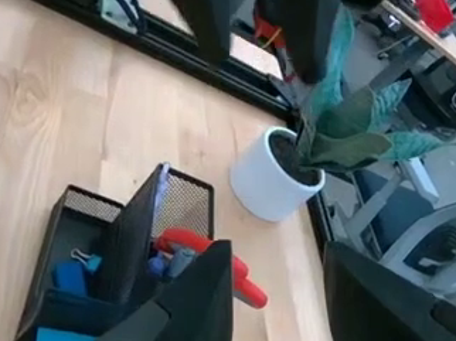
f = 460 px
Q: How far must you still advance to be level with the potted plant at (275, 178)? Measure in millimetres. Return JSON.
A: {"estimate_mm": 387}
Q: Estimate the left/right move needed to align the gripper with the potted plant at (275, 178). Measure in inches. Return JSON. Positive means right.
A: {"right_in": 1.5}
